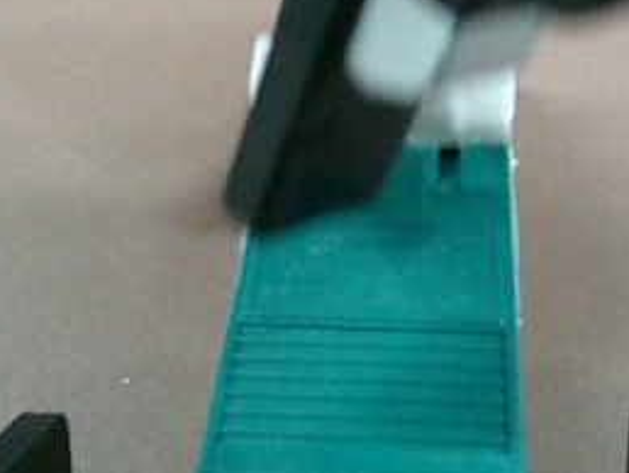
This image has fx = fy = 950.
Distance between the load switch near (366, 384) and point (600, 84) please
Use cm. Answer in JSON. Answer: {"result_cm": 12}
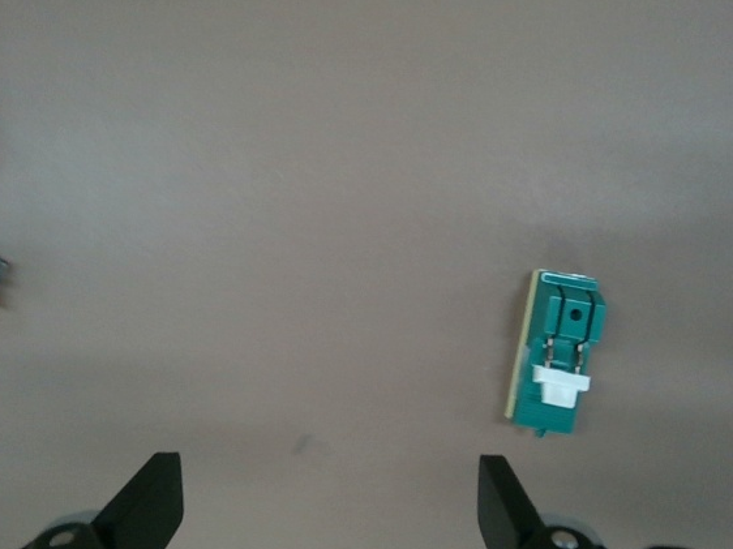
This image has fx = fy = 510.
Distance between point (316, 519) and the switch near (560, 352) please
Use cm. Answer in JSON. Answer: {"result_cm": 24}
